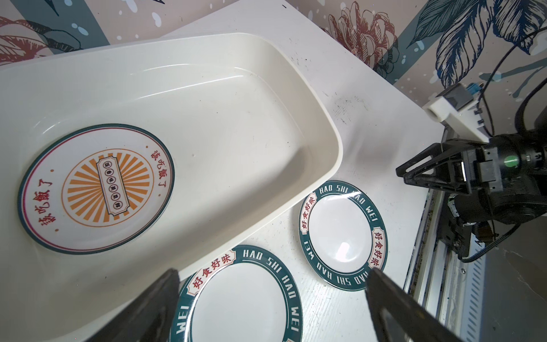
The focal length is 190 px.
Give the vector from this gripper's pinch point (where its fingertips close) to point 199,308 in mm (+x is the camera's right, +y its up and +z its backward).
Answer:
(-99, -132, -171)

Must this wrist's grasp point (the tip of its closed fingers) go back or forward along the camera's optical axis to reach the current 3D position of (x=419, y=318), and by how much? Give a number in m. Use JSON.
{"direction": "back", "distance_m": 0.029}

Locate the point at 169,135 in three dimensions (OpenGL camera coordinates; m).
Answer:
(-0.186, 0.053, -0.349)

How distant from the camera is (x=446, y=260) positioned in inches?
16.00

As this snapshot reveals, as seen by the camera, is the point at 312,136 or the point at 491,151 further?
the point at 312,136

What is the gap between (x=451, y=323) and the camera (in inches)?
13.79

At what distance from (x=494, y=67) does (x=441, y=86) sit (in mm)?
106

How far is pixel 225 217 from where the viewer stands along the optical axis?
32.2cm

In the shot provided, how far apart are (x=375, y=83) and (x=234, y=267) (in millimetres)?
597

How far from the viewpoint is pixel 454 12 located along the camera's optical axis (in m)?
0.468

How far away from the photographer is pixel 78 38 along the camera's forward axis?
0.344 m

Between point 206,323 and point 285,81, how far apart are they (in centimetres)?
40.8

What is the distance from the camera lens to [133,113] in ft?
1.139

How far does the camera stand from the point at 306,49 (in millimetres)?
556

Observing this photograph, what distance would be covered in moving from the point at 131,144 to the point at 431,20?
74.5 cm

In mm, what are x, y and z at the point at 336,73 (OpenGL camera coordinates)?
(183, 246, -547)

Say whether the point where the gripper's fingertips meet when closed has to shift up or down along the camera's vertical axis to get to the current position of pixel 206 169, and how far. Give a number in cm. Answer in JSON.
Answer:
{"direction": "up", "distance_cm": 4.7}

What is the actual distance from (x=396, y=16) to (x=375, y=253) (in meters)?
0.594

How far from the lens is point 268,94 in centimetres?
43.9

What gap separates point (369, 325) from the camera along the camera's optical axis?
0.318 meters

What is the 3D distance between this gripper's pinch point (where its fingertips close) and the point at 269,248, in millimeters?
242

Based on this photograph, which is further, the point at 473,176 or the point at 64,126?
the point at 64,126

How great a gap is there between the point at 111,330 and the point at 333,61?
0.649m

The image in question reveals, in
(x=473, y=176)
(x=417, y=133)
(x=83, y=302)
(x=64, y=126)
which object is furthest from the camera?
(x=417, y=133)

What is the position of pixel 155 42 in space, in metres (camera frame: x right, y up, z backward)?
(-0.192, 0.191, -0.317)

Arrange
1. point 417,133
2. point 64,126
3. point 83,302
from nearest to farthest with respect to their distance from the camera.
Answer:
point 83,302
point 64,126
point 417,133

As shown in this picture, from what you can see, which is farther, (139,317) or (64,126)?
(64,126)
